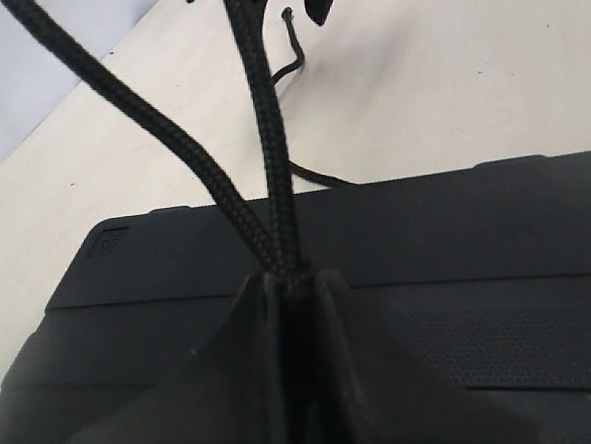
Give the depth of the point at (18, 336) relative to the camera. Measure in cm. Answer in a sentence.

Measured from the camera, the point at (18, 336) is 31.5 cm away.

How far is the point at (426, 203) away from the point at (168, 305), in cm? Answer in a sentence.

A straight line from the point at (426, 203) to the point at (168, 305) would be 11.1 cm long.

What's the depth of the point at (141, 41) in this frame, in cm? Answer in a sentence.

From the lens, the point at (141, 41) is about 61.3 cm away.

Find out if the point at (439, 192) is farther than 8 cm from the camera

yes

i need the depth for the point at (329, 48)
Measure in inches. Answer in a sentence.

From the lens, the point at (329, 48) is about 17.5 in away.

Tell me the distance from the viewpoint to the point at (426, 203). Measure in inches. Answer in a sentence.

The camera is separated from the point at (426, 203) by 7.7 in.

